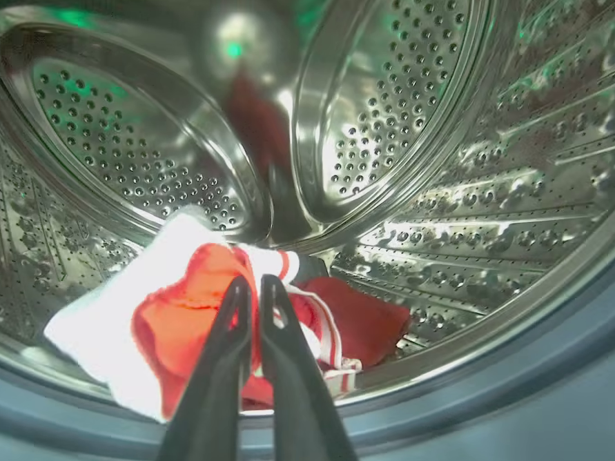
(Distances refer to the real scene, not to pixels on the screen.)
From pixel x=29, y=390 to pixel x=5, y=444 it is 3cm.
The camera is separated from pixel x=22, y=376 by 16cm.
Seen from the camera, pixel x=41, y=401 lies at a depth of 16cm.
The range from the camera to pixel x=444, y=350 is 19cm.
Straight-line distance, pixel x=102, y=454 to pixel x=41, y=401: 4cm.
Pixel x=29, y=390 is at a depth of 16cm.
